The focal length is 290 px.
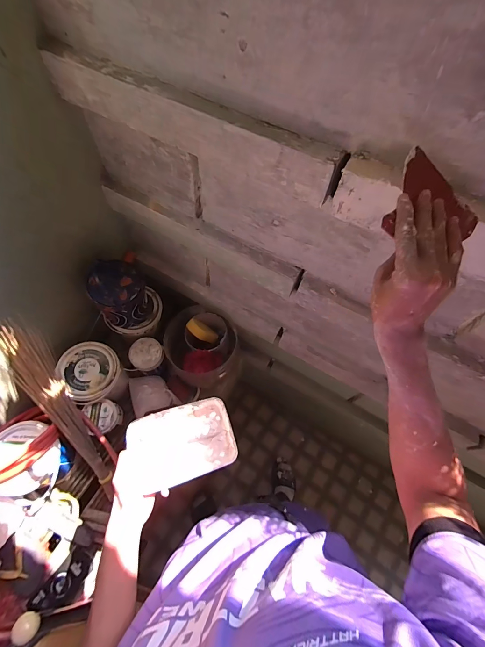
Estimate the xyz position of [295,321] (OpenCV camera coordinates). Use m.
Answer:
(0.151, -0.005, 0.837)

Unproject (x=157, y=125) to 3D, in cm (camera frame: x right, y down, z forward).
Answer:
(-14.8, -34.6, 50.7)

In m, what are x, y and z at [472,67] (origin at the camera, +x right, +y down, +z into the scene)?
(0.235, -0.261, 0.297)

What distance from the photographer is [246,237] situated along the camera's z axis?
0.69m

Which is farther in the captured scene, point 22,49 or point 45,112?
point 45,112

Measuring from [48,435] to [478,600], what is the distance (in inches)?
34.81

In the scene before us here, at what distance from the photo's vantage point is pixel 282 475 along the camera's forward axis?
1.38 metres

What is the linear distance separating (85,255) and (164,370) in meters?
0.48

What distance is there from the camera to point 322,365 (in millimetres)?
905

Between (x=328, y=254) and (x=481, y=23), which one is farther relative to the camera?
(x=328, y=254)

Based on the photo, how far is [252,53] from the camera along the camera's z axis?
0.39 m

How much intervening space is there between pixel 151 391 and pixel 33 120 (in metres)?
0.74

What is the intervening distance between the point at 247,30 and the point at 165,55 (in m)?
0.14

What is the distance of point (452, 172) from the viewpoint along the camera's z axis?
37.2 centimetres

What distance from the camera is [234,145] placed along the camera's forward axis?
1.513ft

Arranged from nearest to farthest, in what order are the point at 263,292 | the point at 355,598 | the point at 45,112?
the point at 355,598, the point at 45,112, the point at 263,292

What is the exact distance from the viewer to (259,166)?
469 mm

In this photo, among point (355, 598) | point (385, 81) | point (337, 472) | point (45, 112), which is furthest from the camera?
point (337, 472)

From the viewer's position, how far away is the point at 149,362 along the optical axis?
0.94 meters

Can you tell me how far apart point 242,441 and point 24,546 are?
2.964 ft

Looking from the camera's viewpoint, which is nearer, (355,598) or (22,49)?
(355,598)

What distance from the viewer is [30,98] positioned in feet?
1.78

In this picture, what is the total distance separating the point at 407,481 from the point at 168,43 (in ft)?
2.29
